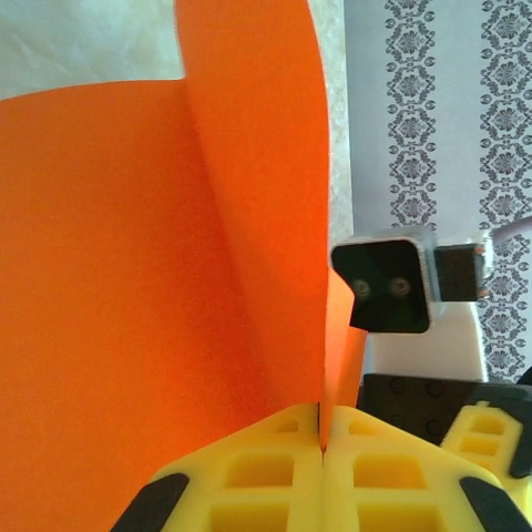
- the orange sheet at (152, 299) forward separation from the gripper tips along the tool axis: 0.075 meters
